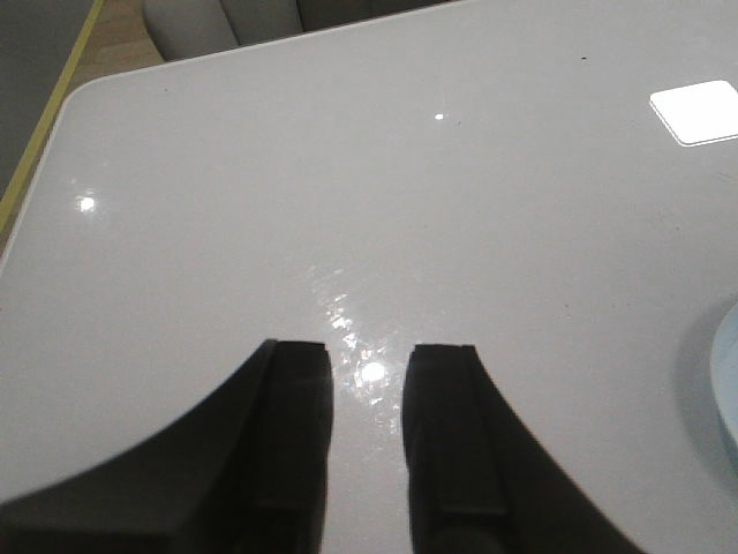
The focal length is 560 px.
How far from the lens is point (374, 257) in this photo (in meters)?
0.48

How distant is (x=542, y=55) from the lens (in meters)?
0.63

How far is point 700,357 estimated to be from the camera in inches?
14.94

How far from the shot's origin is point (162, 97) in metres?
0.70

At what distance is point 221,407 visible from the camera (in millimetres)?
93

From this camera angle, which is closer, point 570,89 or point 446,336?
point 446,336

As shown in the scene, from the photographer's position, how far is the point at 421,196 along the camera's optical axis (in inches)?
20.41

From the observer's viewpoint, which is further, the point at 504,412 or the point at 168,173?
the point at 168,173

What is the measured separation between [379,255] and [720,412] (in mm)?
262

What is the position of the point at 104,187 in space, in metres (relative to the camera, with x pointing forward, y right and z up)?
(0.604, -0.282, 0.068)

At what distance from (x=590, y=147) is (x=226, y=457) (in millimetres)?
514

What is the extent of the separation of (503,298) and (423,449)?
1.176 feet

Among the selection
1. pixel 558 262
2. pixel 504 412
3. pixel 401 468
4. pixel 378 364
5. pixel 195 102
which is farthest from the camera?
pixel 195 102

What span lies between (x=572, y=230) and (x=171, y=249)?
14.05 inches

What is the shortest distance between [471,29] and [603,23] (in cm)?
14.9

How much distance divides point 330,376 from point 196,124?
0.58 metres

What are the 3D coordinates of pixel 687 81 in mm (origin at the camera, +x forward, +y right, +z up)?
(560, 312, 167)

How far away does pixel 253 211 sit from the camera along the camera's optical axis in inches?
21.39

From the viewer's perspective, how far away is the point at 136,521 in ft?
0.20

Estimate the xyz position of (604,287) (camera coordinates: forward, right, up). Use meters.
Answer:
(0.426, 0.176, -0.027)

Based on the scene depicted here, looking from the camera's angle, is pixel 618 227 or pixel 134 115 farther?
pixel 134 115

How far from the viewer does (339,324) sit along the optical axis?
44.3 cm

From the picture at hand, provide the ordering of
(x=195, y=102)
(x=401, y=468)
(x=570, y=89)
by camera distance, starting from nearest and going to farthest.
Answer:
(x=401, y=468) < (x=570, y=89) < (x=195, y=102)
